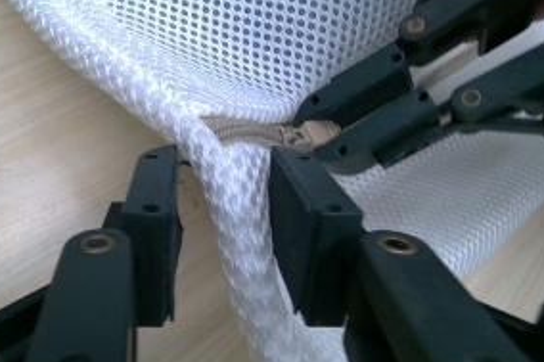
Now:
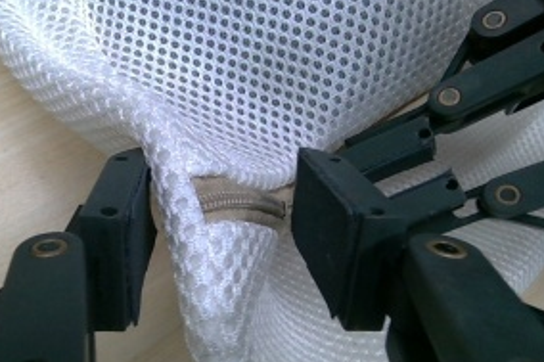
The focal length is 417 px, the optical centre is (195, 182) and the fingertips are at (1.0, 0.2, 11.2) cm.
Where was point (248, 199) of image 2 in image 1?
[248, 127]
